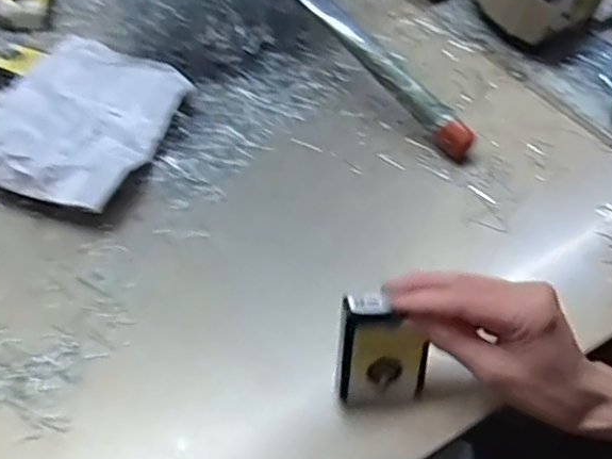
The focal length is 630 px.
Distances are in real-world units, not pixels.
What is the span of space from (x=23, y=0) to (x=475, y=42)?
0.482 m

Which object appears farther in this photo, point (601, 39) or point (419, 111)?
point (601, 39)

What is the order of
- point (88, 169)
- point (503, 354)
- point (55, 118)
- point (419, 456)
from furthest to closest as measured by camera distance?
point (55, 118)
point (88, 169)
point (419, 456)
point (503, 354)

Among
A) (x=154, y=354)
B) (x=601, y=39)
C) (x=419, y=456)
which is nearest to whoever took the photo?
(x=419, y=456)

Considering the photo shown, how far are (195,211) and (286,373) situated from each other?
171 millimetres

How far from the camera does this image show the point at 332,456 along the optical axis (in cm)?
39.0

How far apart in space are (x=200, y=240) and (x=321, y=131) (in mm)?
162

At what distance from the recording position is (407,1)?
70.1 centimetres

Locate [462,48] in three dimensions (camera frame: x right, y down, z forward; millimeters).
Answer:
(165, -187, 675)

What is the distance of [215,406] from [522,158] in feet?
1.135

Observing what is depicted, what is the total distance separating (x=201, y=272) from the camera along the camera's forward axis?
48.9cm

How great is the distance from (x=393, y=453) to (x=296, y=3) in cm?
42.2

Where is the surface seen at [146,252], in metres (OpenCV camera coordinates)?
(-0.124, 0.020, 0.499)

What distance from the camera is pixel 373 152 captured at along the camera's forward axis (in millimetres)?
571

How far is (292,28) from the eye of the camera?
62.0 cm

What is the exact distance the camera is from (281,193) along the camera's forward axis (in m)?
0.549

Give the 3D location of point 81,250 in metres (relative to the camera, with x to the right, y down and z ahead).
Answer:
(-0.175, 0.019, 0.501)

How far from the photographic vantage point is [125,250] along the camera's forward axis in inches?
19.70

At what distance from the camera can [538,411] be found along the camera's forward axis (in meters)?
0.349

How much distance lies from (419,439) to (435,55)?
0.412 m

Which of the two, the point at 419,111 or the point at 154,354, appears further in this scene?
the point at 419,111

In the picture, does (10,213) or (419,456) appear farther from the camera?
(10,213)

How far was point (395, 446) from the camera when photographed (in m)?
0.392
